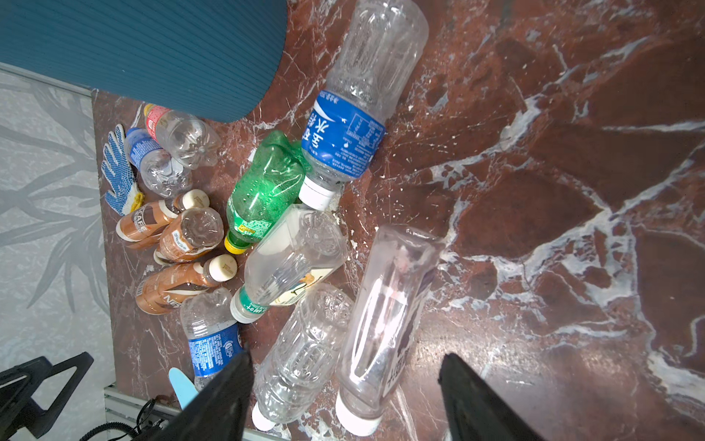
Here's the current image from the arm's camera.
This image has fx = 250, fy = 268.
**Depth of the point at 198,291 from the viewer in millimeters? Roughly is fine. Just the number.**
342

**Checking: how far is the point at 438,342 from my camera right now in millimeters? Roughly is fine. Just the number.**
213

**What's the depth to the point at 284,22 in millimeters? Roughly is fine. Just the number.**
294

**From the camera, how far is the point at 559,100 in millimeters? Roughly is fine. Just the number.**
172

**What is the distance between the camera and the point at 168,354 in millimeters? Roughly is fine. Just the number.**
447

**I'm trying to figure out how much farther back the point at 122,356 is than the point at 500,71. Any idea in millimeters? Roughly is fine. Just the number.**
361

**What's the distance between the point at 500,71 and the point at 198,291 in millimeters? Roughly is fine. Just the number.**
404

